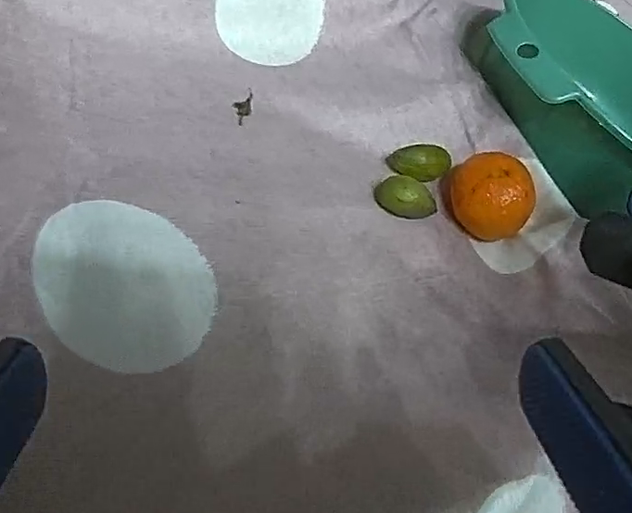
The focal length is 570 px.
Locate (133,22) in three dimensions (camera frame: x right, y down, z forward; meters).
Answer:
(-0.093, -0.118, 0.262)

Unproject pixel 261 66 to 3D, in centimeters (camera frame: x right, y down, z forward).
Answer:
(-2.9, -10.3, 29.4)

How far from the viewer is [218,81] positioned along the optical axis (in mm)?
275

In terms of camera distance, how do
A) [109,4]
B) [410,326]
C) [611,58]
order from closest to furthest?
[410,326]
[109,4]
[611,58]

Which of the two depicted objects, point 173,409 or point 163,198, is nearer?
point 173,409

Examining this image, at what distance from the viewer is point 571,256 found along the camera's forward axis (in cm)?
25.3

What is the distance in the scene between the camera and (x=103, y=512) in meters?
0.140

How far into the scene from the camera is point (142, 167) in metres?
0.226

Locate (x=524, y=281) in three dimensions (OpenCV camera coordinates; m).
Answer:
(0.100, 0.014, 0.261)

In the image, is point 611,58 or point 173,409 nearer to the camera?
point 173,409

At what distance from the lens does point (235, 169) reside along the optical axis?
0.246m

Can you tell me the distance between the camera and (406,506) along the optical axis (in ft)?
0.588

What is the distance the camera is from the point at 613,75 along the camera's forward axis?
1.324ft

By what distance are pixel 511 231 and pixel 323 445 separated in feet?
0.468

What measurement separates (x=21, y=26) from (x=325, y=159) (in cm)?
16.3

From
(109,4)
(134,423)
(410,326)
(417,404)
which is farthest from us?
(109,4)

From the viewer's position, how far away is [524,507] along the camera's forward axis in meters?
0.171

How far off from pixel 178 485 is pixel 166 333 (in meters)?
0.054

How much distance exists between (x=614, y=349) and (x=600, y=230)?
10.5cm

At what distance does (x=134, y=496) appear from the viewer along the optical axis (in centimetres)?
14.9

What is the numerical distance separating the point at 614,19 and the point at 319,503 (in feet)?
1.358

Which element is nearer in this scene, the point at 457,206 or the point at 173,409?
the point at 173,409

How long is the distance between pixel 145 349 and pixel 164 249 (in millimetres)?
43
